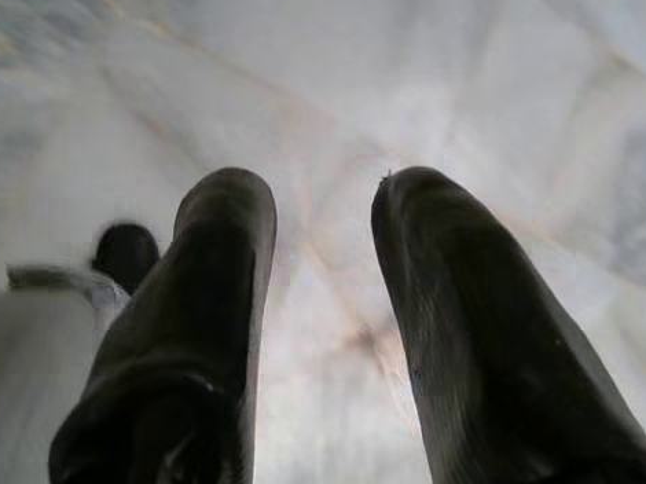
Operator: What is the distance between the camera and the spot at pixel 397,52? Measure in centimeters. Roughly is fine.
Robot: 63 cm
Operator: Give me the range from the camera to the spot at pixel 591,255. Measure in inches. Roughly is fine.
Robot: 29 in
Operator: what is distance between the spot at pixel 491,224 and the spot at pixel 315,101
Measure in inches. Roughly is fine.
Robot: 22 in
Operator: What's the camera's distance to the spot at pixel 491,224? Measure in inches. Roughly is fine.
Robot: 3 in
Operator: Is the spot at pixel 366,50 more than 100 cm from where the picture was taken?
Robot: nope
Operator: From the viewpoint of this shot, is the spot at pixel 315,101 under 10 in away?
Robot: nope
